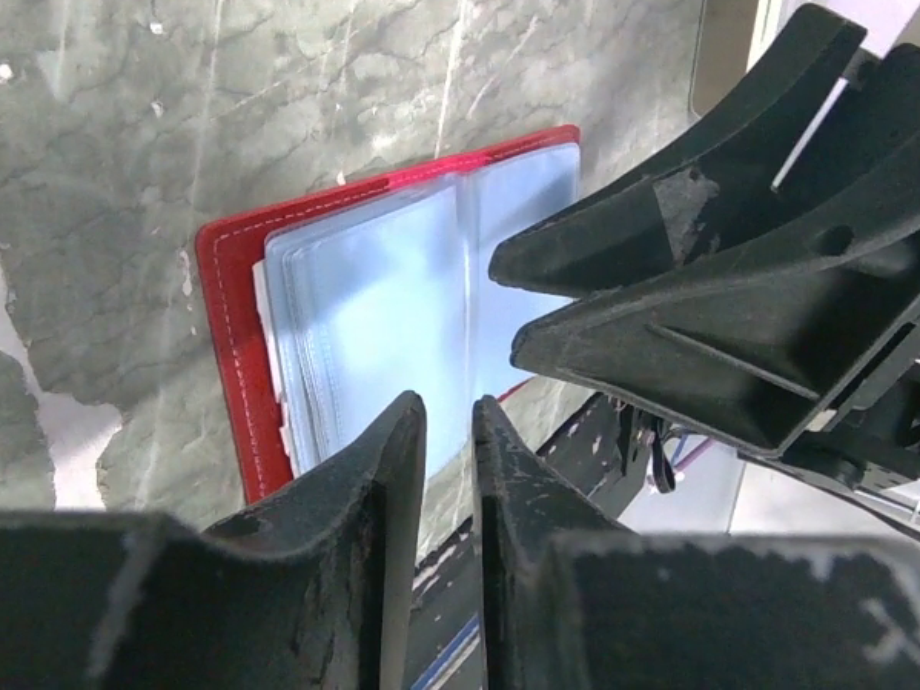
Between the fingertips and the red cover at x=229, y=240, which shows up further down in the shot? the fingertips
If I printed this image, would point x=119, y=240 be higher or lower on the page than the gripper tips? higher
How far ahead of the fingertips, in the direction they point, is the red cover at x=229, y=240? 0.030 meters
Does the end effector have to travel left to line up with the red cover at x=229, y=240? yes
